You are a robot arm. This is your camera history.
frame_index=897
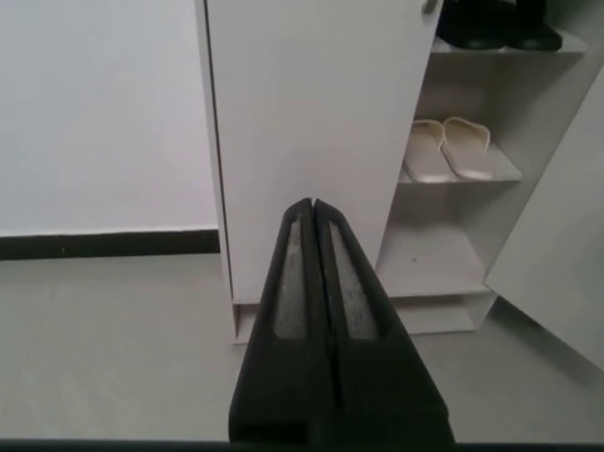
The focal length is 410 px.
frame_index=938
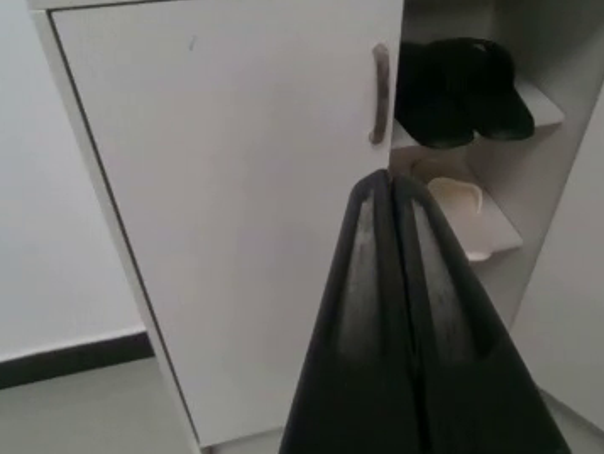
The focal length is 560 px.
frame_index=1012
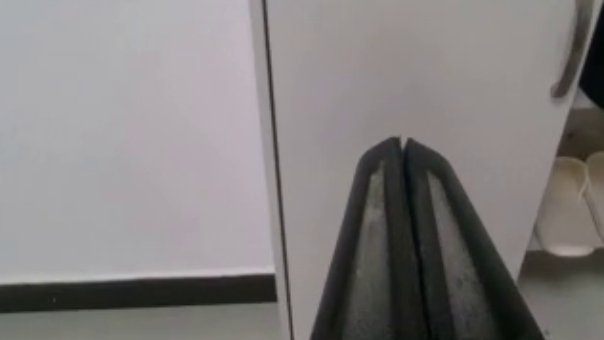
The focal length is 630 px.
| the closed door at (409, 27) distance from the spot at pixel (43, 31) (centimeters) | 45.1 |
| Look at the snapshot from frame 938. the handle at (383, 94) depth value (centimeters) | 40.9 |
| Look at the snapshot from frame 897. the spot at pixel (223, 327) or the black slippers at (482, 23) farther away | spot at pixel (223, 327) |
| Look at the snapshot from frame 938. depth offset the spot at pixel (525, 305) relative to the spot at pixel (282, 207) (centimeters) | 21.4 |
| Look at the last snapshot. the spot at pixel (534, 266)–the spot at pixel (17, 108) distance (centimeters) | 70.0 |
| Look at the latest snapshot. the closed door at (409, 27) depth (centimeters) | 40.8 |
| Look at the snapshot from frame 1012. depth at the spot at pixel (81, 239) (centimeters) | 90.6 |
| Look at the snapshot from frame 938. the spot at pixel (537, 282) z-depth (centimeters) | 64.7 |
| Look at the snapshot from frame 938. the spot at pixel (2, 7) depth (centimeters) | 55.4 |
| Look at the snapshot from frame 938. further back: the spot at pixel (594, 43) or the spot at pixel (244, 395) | spot at pixel (244, 395) |
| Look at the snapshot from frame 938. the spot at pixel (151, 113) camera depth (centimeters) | 37.7 |
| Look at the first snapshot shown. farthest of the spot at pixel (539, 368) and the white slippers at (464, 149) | spot at pixel (539, 368) |
